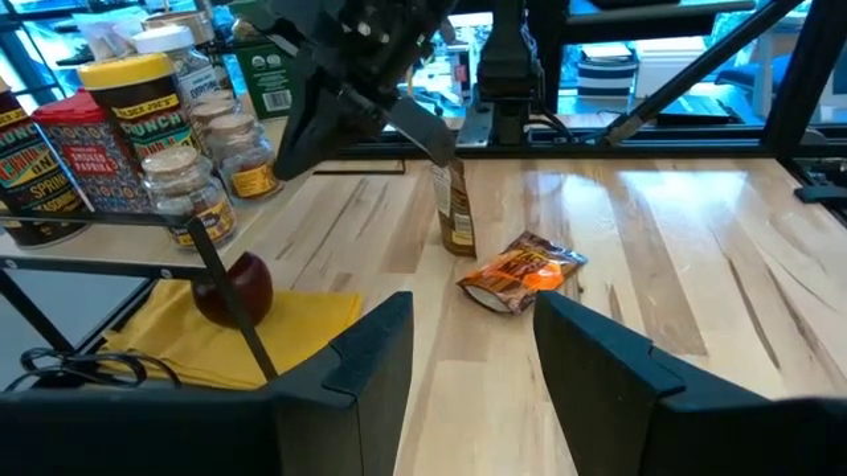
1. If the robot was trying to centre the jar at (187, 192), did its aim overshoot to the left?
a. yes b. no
b. no
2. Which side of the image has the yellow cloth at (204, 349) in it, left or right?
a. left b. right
a. left
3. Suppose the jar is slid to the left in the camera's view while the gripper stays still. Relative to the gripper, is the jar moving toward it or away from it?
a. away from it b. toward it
a. away from it
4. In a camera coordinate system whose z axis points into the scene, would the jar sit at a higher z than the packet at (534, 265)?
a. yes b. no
b. no
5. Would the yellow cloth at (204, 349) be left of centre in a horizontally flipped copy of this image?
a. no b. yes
a. no
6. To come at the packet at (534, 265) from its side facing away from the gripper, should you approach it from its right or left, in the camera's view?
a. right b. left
a. right
